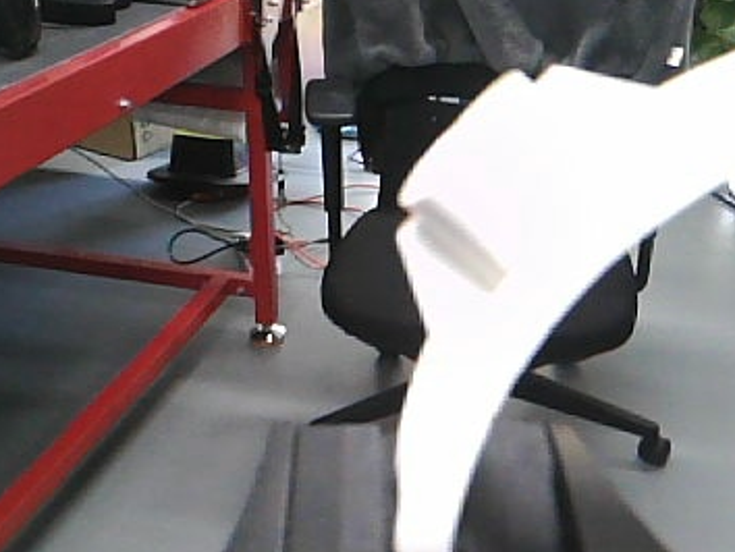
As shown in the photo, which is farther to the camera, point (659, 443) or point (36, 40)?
point (659, 443)

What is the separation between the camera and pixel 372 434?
100 millimetres

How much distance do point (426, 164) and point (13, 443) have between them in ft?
6.322

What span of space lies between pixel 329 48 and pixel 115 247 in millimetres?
1025

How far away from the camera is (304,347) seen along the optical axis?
216.9 cm

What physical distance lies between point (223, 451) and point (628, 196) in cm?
184.5

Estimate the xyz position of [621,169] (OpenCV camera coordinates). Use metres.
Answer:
(0.021, -0.009, 0.085)

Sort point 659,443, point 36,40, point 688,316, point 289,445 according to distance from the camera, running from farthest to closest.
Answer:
point 688,316
point 659,443
point 36,40
point 289,445

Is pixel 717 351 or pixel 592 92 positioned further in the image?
pixel 717 351

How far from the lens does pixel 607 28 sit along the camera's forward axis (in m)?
1.712

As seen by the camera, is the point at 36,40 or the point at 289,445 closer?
the point at 289,445

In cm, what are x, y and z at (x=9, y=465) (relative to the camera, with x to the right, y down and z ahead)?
(-61.2, 32.5, 183.9)

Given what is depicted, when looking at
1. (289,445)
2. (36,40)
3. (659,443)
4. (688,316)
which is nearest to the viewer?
(289,445)

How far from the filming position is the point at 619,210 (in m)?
0.083

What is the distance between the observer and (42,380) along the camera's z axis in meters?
2.059

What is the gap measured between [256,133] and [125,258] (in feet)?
1.447

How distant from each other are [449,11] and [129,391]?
884mm

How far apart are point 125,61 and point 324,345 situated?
0.842 m

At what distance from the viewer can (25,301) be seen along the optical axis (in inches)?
91.12

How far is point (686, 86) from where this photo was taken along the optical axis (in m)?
0.088

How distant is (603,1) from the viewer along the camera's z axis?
5.604 ft

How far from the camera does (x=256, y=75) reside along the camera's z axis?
6.375 ft

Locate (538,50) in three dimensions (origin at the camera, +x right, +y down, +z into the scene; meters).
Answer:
(0.298, -0.392, 1.764)
